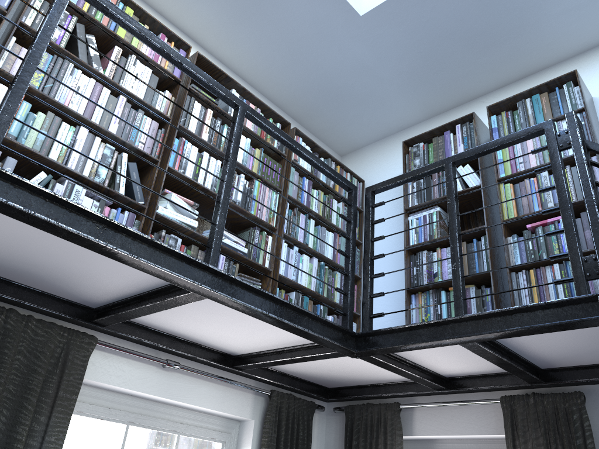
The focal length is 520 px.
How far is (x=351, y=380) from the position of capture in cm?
328

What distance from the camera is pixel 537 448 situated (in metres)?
2.50

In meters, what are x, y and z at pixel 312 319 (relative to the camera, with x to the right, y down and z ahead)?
(0.06, 0.52, 2.31)

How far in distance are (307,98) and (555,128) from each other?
2.11 m

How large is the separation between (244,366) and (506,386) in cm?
142

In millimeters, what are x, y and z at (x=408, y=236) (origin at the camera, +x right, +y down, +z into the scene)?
(719, 216, 3415)

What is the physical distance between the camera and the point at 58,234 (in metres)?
1.58

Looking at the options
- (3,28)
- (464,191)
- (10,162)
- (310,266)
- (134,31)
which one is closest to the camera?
(134,31)

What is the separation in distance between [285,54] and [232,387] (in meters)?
2.24

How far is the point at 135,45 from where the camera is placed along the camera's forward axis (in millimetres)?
2869

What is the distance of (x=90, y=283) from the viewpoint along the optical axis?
7.10 ft

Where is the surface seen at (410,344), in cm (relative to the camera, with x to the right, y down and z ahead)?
(48, 61, 225)

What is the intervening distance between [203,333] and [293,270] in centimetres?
83

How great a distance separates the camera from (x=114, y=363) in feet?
8.30

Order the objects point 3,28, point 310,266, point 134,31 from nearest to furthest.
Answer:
point 134,31 → point 3,28 → point 310,266

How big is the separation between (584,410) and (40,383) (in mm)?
2460

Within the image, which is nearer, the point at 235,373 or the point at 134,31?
the point at 134,31

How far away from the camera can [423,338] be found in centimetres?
225

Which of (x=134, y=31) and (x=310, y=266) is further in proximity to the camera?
(x=310, y=266)

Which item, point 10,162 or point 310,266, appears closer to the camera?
point 10,162

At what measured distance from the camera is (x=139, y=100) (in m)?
2.76

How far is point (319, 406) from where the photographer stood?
11.1 ft

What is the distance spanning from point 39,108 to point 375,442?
2.59 m
